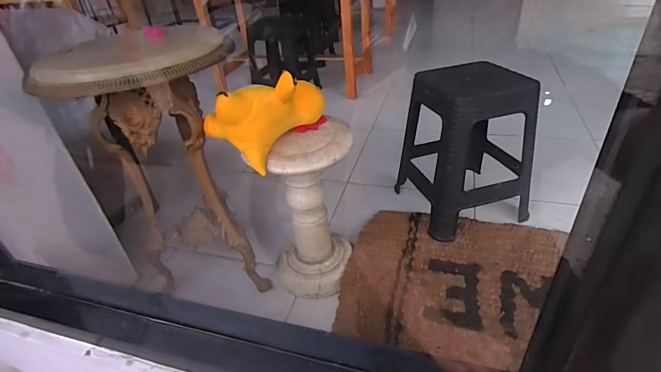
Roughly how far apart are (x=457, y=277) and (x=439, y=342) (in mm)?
214

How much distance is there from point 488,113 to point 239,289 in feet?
3.111

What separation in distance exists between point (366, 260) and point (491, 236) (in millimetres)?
418

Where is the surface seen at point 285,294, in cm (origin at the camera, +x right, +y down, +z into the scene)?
(-13.6, 33.2, 113.7)

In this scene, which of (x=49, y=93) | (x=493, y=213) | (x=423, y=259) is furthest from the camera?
(x=493, y=213)

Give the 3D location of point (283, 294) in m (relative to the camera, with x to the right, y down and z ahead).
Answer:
(-0.145, 0.335, 1.147)

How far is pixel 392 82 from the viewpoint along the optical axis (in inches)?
88.47

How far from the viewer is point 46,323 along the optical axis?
71.1 cm

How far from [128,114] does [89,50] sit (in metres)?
0.246

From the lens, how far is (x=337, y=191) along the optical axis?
149.6 cm

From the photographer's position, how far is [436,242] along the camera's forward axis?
120.1 cm

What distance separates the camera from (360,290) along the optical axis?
3.450 ft

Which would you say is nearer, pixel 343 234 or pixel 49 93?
pixel 49 93

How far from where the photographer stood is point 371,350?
1.828 feet

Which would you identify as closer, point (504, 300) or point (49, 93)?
point (49, 93)

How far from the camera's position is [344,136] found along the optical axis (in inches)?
36.88

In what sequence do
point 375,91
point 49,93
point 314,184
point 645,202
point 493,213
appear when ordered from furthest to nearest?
point 375,91 → point 493,213 → point 314,184 → point 49,93 → point 645,202

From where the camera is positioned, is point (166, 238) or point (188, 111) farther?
point (166, 238)

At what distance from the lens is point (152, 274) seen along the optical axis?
3.927 feet

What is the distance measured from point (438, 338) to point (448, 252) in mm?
294

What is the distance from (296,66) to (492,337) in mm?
1677

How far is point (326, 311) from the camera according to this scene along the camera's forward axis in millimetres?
1034

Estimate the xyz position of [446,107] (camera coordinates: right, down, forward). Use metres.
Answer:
(0.328, -0.223, 1.042)
